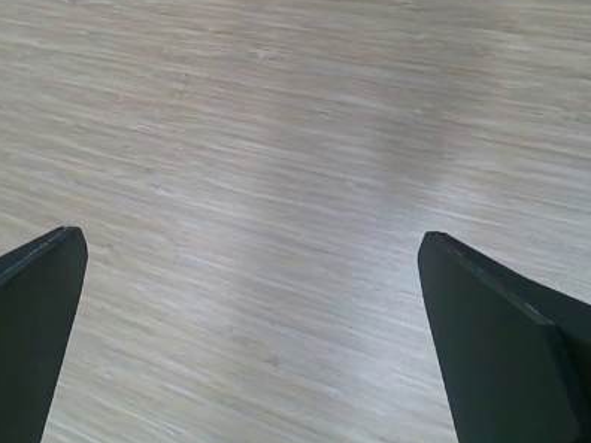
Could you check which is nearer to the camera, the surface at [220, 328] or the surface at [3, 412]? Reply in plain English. Out of the surface at [220, 328] and the surface at [3, 412], closest to the camera is the surface at [3, 412].
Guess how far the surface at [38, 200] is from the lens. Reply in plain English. In this image, the depth of the surface at [38, 200] is roughly 43.7 cm.
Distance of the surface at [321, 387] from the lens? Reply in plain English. From the viewpoint of this photo, the surface at [321, 387] is 37.9 cm away.
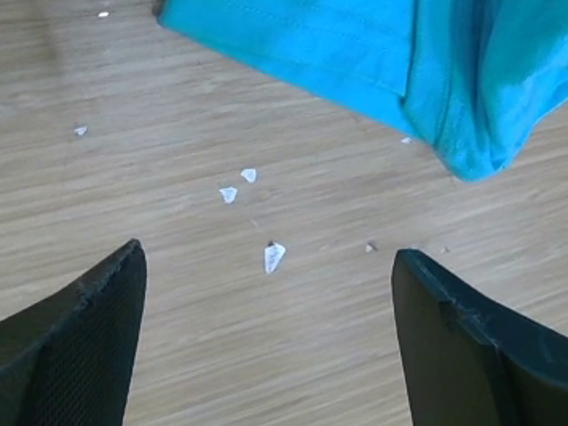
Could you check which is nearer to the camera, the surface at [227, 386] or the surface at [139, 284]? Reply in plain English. Out of the surface at [227, 386] and the surface at [139, 284], closest to the camera is the surface at [139, 284].
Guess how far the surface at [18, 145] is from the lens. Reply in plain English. In this image, the depth of the surface at [18, 145] is roughly 18.7 cm.
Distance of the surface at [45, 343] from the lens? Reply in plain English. From the viewpoint of this photo, the surface at [45, 343] is 8.9 cm away.
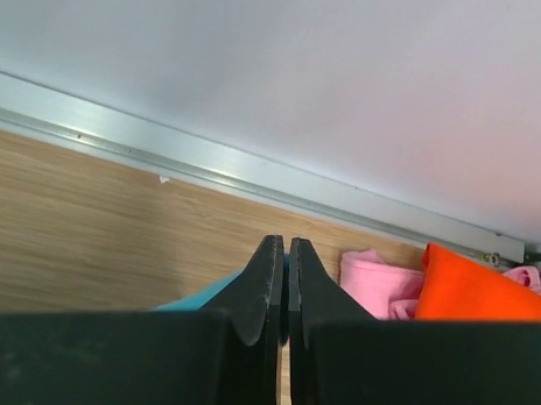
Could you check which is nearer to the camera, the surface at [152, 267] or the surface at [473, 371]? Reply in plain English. Out of the surface at [152, 267] and the surface at [473, 371], closest to the camera is the surface at [473, 371].
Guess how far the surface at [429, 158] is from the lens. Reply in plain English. In this image, the depth of the surface at [429, 158] is roughly 29.3 cm.
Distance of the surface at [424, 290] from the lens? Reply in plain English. From the viewpoint of this photo, the surface at [424, 290] is 31.5 cm away.
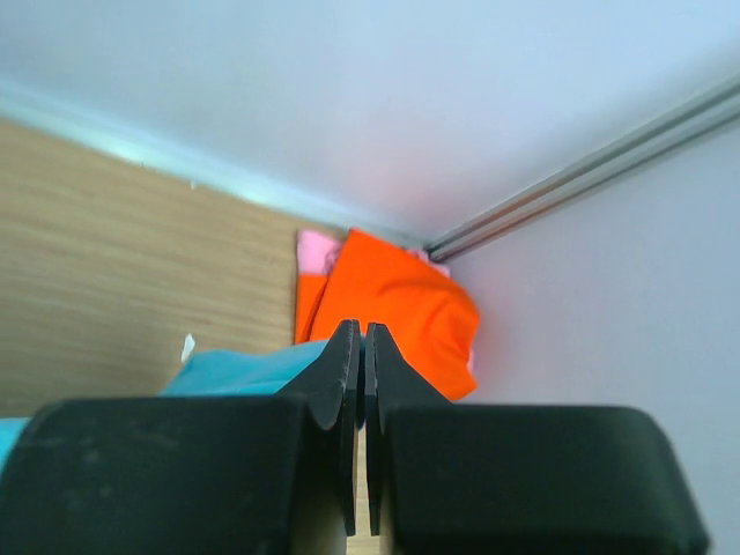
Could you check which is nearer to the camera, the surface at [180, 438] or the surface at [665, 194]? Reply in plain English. Out of the surface at [180, 438] and the surface at [665, 194], closest to the camera is the surface at [180, 438].
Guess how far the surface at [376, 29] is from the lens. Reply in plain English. In this image, the depth of the surface at [376, 29] is roughly 36.9 cm.
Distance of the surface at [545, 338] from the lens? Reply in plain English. From the viewpoint of this photo, the surface at [545, 338] is 51.3 cm away.
